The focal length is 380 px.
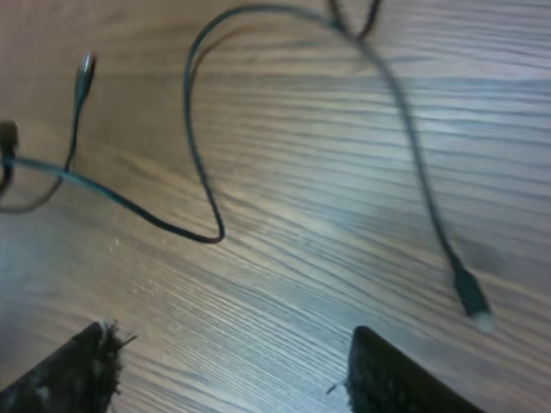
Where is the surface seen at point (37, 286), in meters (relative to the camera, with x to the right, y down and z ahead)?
(-0.257, 0.087, 0.387)

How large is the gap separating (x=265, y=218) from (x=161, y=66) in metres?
0.16

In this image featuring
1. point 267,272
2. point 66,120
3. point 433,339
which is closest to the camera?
point 433,339

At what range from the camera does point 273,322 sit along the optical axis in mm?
297

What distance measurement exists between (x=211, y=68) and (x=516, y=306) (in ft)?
0.88

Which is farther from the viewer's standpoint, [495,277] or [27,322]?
[27,322]

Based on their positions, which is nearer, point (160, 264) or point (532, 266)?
point (532, 266)

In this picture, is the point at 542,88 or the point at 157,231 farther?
the point at 157,231

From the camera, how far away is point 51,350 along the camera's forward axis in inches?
15.17

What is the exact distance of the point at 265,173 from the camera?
293 millimetres

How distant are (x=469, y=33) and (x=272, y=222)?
0.18m

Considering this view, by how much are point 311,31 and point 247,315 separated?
220mm

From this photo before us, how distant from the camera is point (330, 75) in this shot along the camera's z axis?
0.27 metres

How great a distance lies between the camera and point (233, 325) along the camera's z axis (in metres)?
0.31

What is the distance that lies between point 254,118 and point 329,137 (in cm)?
5.9

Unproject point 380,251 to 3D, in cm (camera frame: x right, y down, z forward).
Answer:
(7.1, 3.0, 26.8)

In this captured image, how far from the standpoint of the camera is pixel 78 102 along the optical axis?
353 mm

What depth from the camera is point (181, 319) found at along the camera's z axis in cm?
32.6

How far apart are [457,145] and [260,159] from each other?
0.433 feet

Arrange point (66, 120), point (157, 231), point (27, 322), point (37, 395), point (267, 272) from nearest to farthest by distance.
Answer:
1. point (37, 395)
2. point (267, 272)
3. point (157, 231)
4. point (66, 120)
5. point (27, 322)

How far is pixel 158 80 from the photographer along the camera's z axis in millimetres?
321

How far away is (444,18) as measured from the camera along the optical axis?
24.7 cm

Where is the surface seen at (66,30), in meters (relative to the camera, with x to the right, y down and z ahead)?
(-0.205, -0.174, 0.354)
